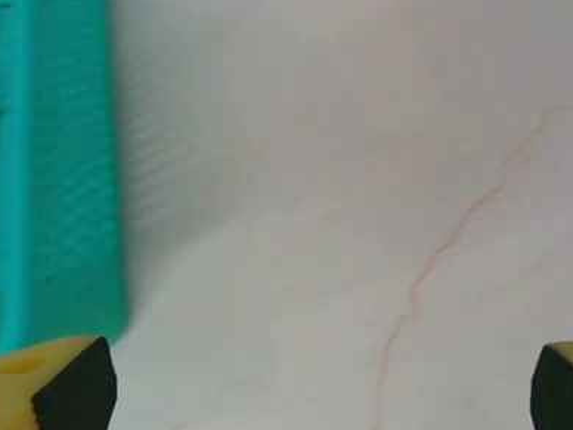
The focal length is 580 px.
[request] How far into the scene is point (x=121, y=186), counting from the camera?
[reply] Approx. 34.9 centimetres.
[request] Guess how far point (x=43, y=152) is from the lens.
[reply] Approx. 26.5 centimetres.
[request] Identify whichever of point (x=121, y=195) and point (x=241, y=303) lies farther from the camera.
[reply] Point (x=121, y=195).
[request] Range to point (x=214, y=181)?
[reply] Approx. 32.4 centimetres.
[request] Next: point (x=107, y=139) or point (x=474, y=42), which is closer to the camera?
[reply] Point (x=474, y=42).
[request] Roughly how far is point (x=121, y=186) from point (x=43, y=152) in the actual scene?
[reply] Approx. 8.5 centimetres.
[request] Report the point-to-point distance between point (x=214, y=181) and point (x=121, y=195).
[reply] Approx. 6.2 centimetres.
